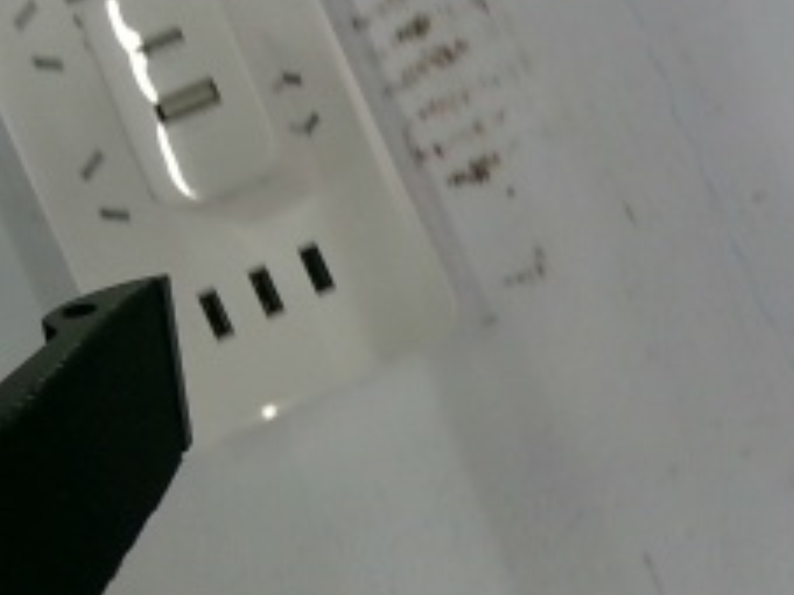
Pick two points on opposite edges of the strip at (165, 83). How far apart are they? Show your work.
True size ≈ 8.7 cm
Opposite edges: (18, 158), (324, 3)
Size in pixels = √((324 − 18)² + (158 − 3)²) = 343 px
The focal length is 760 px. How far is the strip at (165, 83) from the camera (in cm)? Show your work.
Depth = focal length × true size / size in pixels = 760 × 8.7 / 343 = 19.3 cm
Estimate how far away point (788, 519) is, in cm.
22.4
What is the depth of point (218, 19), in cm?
19.2
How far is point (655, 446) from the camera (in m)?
0.223
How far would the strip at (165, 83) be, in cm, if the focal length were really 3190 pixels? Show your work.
Depth = focal length × true size / size in pixels = 3190 × 8.7 / 343 = 80.9 cm
